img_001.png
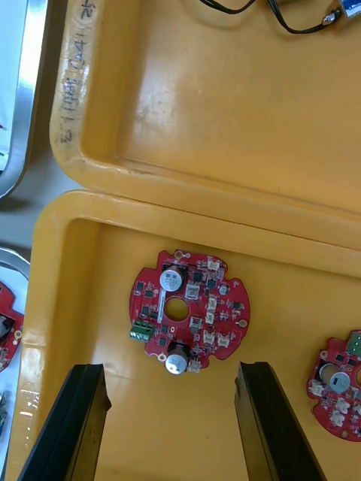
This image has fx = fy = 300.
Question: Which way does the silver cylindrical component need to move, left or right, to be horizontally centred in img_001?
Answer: left

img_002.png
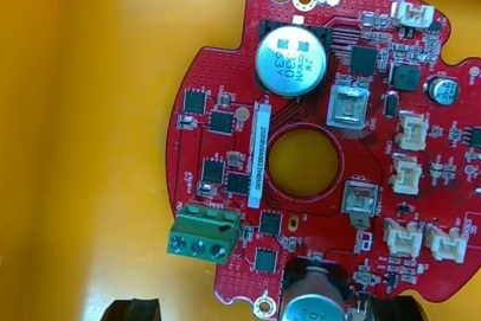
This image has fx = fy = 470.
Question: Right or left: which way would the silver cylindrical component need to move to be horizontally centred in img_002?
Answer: left

